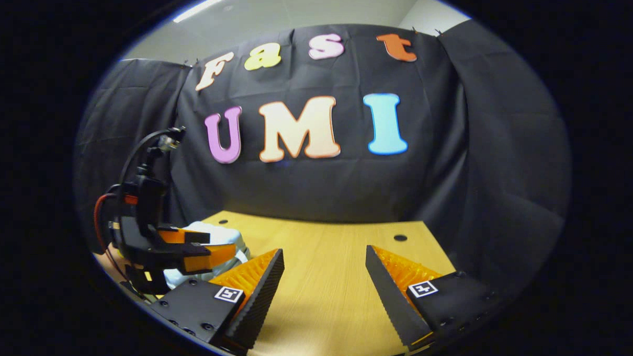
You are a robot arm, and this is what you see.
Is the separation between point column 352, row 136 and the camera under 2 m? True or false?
true

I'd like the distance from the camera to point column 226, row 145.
Around 757 mm.

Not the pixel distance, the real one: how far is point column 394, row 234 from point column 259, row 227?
The distance is about 597 mm.

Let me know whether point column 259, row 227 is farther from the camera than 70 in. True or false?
false

